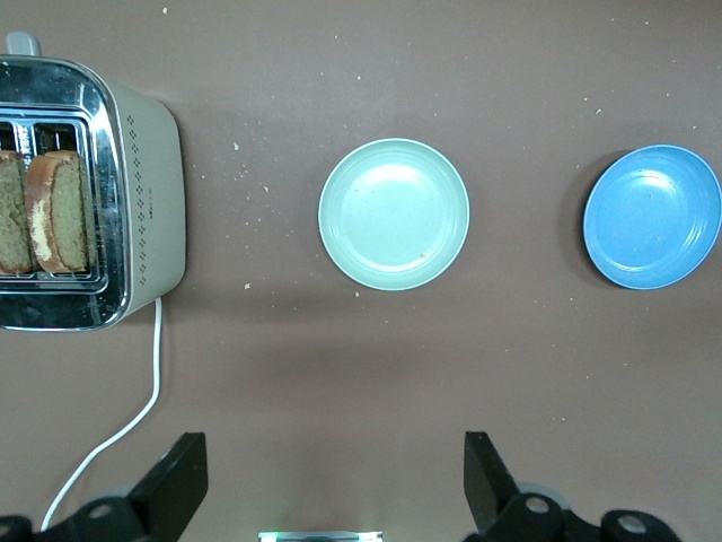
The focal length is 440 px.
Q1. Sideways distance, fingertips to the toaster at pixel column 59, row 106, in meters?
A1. 0.256 to the left

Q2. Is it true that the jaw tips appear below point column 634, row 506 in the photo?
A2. no

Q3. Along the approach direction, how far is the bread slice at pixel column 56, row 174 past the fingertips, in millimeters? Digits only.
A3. 205

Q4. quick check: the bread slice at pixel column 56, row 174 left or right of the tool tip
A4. left

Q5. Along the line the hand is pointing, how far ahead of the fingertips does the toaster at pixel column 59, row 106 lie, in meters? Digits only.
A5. 0.230

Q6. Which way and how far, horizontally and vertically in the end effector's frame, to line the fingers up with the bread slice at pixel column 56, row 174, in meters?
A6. 0.244 to the left; 0.129 up

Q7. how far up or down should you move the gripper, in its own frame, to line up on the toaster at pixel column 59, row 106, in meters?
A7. 0.190 up

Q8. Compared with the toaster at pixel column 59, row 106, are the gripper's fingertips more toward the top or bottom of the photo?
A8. bottom

